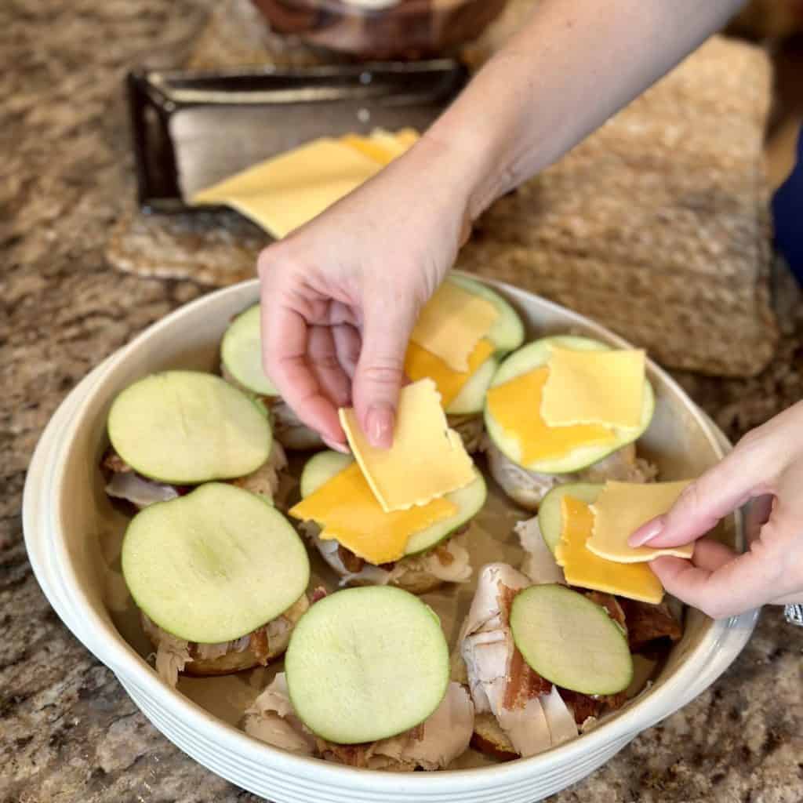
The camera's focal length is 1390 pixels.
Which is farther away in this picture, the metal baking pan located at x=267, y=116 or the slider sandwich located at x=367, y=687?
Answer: The metal baking pan
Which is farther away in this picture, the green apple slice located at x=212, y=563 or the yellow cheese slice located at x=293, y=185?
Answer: The yellow cheese slice
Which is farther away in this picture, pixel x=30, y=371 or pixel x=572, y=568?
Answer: Pixel x=30, y=371
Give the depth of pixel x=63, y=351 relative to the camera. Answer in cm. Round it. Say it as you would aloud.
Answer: Sixty-nine centimetres
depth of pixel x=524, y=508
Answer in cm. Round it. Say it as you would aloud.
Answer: Sixty-three centimetres
